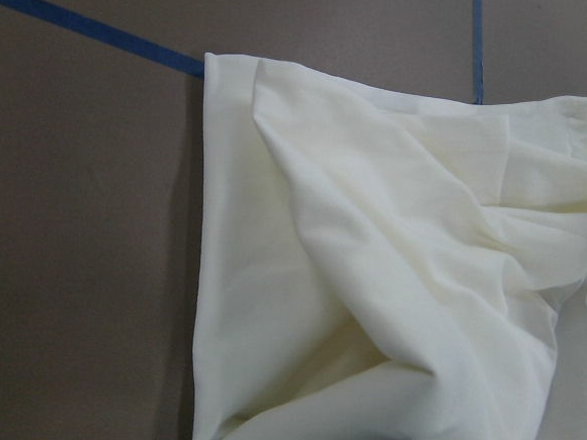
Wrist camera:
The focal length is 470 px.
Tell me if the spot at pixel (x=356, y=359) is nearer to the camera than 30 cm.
Yes.
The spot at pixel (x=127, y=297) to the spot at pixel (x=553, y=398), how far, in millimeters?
approx 270 mm
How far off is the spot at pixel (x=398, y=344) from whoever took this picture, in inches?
7.5 in or so.
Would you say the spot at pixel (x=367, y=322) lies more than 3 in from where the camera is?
Yes.
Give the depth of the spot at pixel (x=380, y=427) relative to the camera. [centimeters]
That's 18.4 cm.
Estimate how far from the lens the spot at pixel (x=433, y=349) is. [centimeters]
I'd say 19.2 cm.
